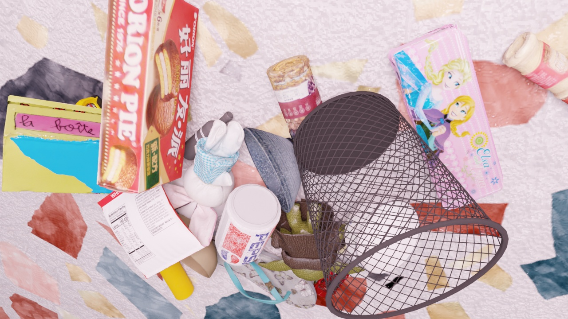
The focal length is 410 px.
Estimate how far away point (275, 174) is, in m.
0.56
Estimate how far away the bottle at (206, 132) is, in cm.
62.6
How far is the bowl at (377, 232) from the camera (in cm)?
60.1
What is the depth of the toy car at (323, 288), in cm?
72.7
